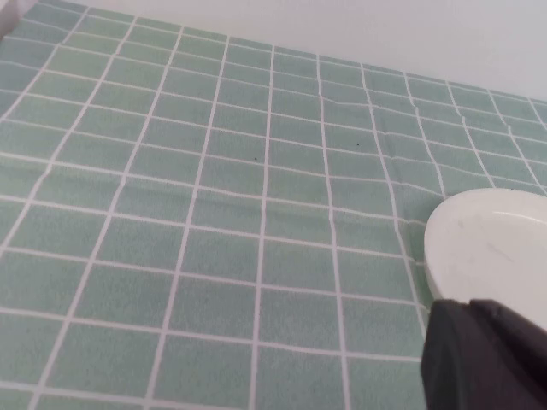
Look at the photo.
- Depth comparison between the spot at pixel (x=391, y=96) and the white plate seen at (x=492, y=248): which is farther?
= spot at pixel (x=391, y=96)
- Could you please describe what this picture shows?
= A green surface with a grid of pale lines is seen at an angle, with a round white plate-like object at the right, partly behind a dark gripper part in the lower right corner.
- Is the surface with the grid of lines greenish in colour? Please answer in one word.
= Yes
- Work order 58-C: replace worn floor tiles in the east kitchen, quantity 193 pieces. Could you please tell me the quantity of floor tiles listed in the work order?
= 193 pieces
